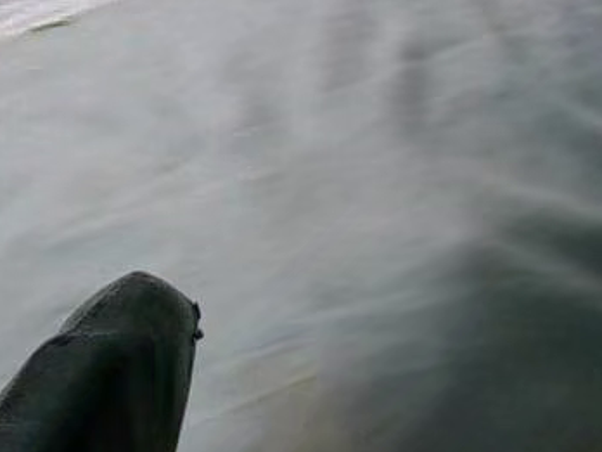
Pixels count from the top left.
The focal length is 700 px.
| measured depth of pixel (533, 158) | 22.0 centimetres. |
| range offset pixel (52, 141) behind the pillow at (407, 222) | 4.3 centimetres. |
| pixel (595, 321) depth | 20.0 centimetres. |
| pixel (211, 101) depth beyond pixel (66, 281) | 4.6 centimetres. |
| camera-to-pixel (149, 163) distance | 21.4 centimetres. |
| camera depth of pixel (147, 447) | 8.1 centimetres. |
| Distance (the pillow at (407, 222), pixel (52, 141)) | 11.7 centimetres. |
